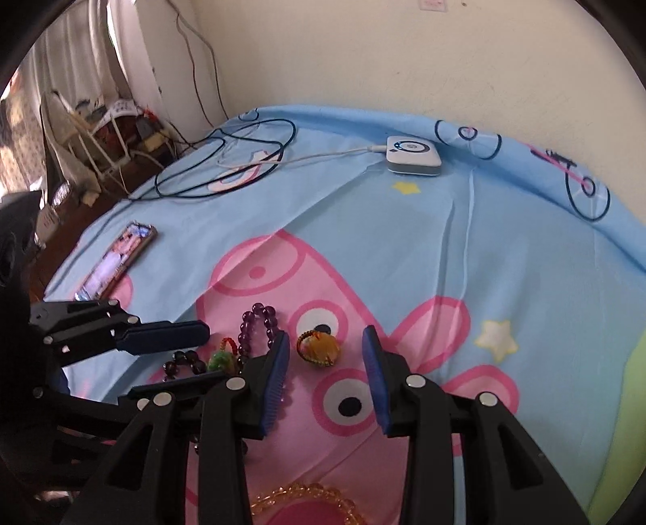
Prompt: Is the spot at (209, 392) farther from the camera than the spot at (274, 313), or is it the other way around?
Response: The spot at (274, 313).

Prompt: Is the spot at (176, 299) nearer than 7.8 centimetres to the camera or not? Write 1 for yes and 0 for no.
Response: 0

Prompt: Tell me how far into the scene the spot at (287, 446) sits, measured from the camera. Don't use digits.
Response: Ten centimetres.

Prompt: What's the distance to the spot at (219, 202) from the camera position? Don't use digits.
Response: Twenty-five centimetres.

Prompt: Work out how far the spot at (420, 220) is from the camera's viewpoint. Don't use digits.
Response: Eighteen centimetres.

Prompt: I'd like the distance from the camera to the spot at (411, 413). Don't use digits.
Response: Seven centimetres.

